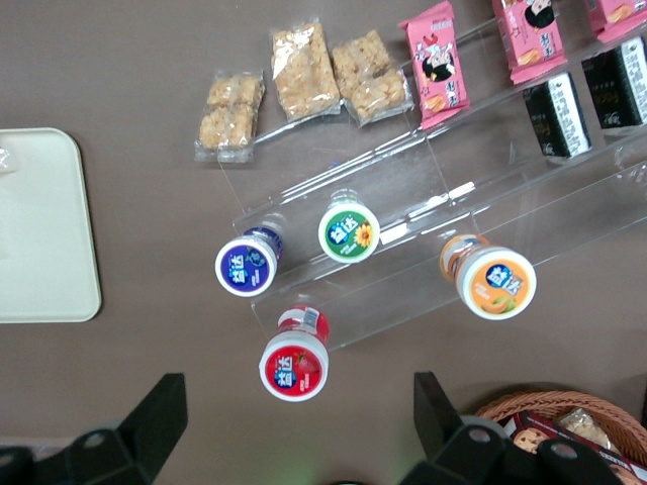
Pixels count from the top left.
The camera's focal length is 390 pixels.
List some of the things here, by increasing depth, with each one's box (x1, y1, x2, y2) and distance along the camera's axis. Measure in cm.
orange label bottle: [440, 234, 537, 320], 28.9 cm
black small box: [523, 73, 591, 158], 34.8 cm
black small box: [582, 36, 647, 129], 34.8 cm
pink snack packet: [492, 0, 567, 84], 40.7 cm
pink snack packet: [398, 1, 469, 129], 41.1 cm
clear acrylic display stand: [221, 0, 647, 350], 49.9 cm
brown wicker basket: [477, 391, 647, 465], 51.2 cm
white tray: [0, 128, 101, 323], 54.4 cm

